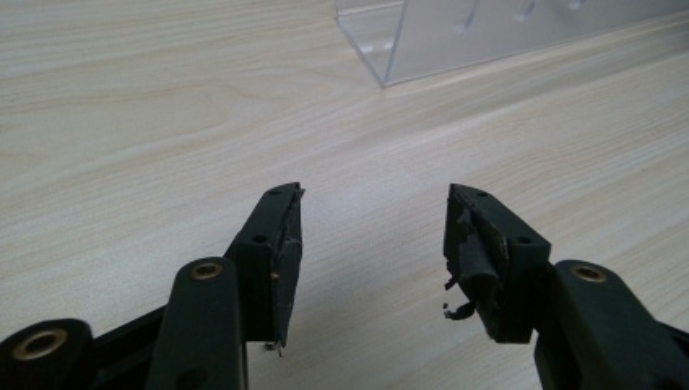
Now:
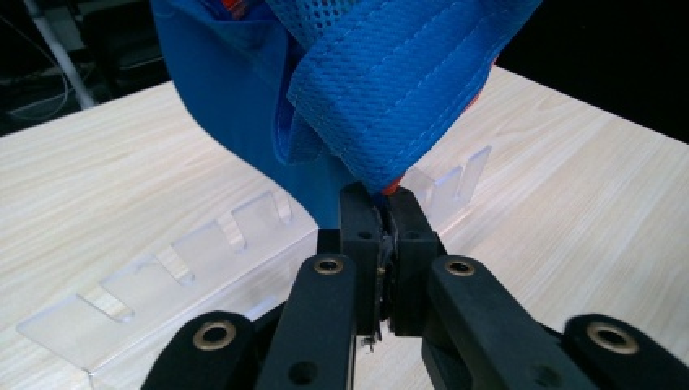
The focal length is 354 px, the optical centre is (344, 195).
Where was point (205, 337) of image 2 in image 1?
on the gripper
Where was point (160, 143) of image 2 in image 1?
out of view
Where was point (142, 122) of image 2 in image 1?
out of view
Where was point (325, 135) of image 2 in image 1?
moved
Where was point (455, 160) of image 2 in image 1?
out of view
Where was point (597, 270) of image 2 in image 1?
out of view
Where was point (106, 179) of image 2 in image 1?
out of view
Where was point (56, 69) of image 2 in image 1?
out of view
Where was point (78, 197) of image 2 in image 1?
out of view
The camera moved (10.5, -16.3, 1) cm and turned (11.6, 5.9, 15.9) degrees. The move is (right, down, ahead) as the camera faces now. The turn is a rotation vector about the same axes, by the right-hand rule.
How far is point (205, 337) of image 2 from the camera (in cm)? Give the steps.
In image 1: it moves with the camera, so can't triangulate
Depth ≈ 5.8 cm
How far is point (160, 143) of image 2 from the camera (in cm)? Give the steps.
In image 1: out of view, so can't triangulate
Depth ≈ 37.1 cm
